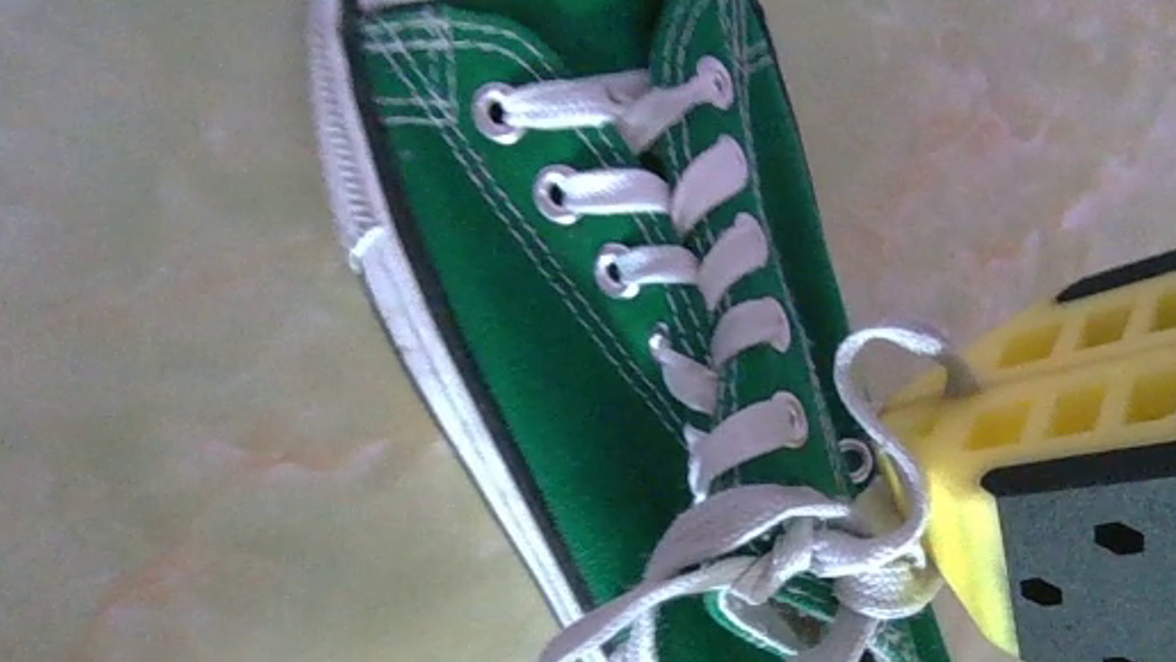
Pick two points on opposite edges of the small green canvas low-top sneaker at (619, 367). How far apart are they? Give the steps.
True size ≈ 8.0 cm
Edges: (444, 427), (837, 293)
Size in pixels = √((837 - 444)² + (427 - 293)²) = 415 px
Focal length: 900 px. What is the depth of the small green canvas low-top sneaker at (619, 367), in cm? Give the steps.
Depth = focal length · true size / size in pixels = 900 · 8.0 / 415 = 17.3 cm
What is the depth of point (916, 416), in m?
0.143
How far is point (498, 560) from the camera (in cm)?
17.9
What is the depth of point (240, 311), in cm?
16.7
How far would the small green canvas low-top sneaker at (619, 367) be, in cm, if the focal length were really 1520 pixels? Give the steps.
Depth = focal length · true size / size in pixels = 1520 · 8.0 / 415 = 29.3 cm
